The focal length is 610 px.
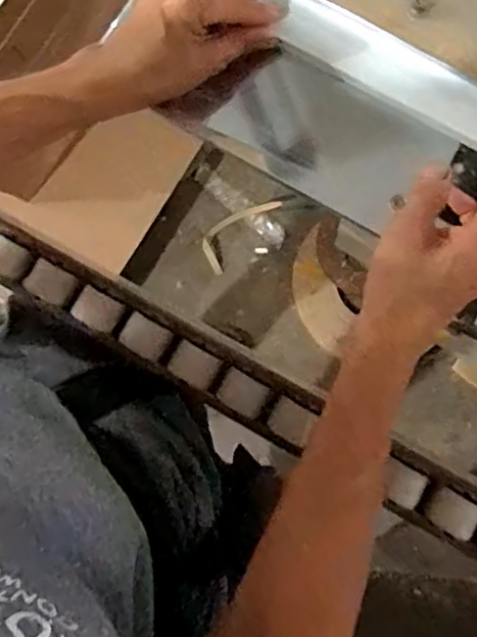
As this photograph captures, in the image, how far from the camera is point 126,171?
4.170 ft

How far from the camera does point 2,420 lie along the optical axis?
1.133 ft

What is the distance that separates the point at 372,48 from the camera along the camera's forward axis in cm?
42.6

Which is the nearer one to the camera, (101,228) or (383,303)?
(383,303)

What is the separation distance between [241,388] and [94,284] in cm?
13.5

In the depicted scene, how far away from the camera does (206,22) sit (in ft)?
1.283

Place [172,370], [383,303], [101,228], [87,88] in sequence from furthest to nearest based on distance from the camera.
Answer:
[101,228] → [172,370] → [87,88] → [383,303]

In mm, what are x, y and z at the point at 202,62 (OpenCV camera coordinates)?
(-26, -181, 409)

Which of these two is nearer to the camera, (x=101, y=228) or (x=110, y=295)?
(x=110, y=295)

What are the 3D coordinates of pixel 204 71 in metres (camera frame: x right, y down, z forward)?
(-0.025, -0.178, 0.417)

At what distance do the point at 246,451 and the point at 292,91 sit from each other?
40.9cm

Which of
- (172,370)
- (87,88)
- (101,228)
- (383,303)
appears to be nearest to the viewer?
(383,303)

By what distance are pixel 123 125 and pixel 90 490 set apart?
1.006 m

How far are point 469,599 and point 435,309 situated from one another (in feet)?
3.925

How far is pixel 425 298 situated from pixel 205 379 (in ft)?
0.592

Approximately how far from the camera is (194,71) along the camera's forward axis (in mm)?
410

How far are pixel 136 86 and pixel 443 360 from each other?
106.8cm

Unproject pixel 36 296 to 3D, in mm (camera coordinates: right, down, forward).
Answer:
(-148, -20, 478)

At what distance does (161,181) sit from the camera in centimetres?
126.5

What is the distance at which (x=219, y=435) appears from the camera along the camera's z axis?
650 mm

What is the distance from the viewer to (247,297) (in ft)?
4.636

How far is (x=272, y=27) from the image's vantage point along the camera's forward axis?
1.425 feet
